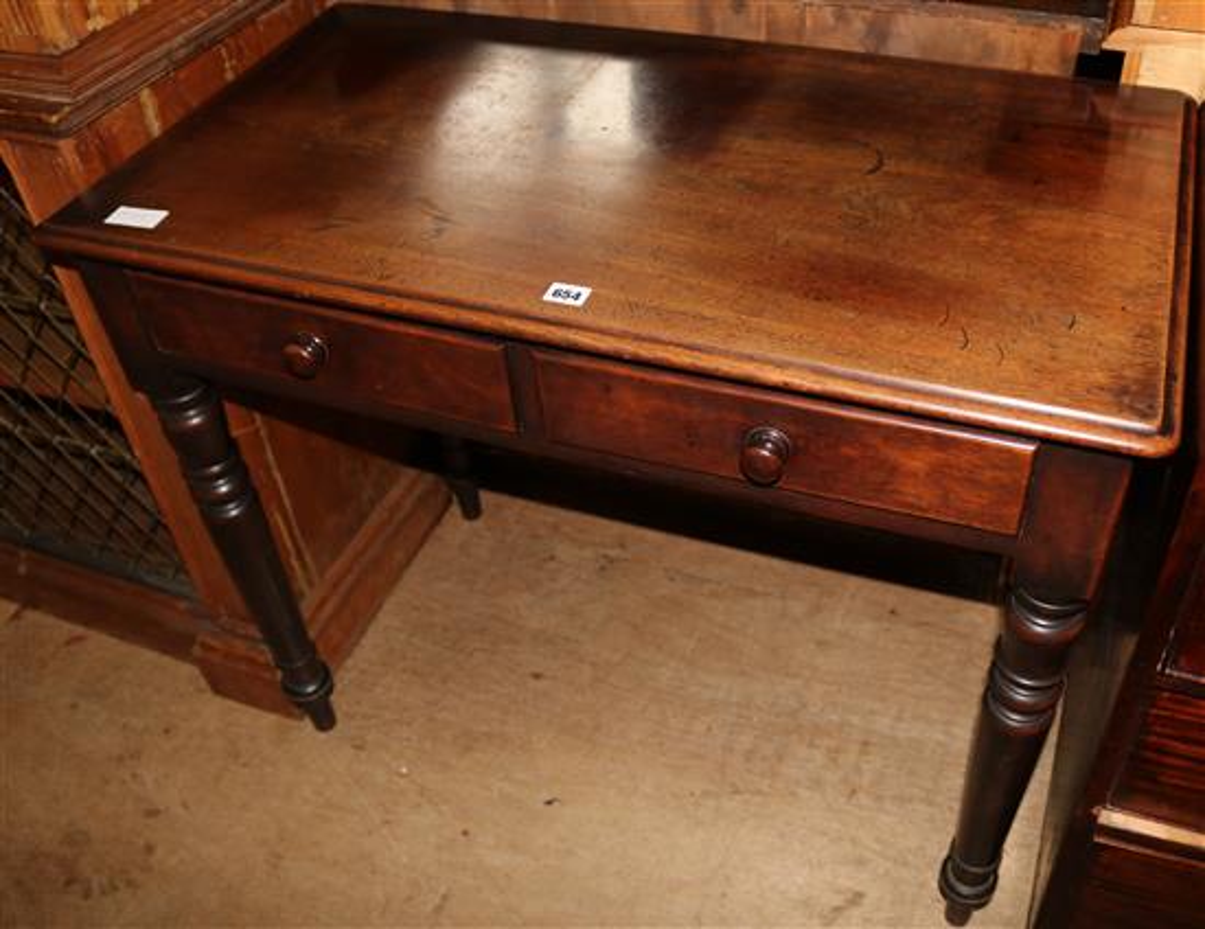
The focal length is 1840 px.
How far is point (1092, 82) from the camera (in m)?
1.752
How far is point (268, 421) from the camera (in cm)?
204.7
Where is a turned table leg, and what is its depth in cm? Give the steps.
Location: (1030, 658)
Opposite edges: (956, 921), (1087, 452)
Size in pixels = √((1087 − 956)² + (921 − 452)²) = 487 px
Actual size ≈ 41.3 cm
Distance = focal length × actual size ÷ size in pixels = 1840 × 41.3 ÷ 487 = 156.0 cm
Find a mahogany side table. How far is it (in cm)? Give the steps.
Location: (680, 299)
Opposite edges: (75, 202), (1179, 377)
Size in pixels = √((1179 − 75)² + (377 − 202)²) = 1118 px
Actual size ≈ 98.5 cm
Distance = focal length × actual size ÷ size in pixels = 1840 × 98.5 ÷ 1118 = 162.1 cm
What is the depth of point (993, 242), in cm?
156.2
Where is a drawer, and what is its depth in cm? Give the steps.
Location: (785, 443)
Opposite edges: (540, 391), (1026, 487)
Size in pixels = √((1026 − 540)² + (487 − 391)²) = 495 px
Actual size ≈ 41.2 cm
Distance = focal length × actual size ÷ size in pixels = 1840 × 41.2 ÷ 495 = 153.1 cm
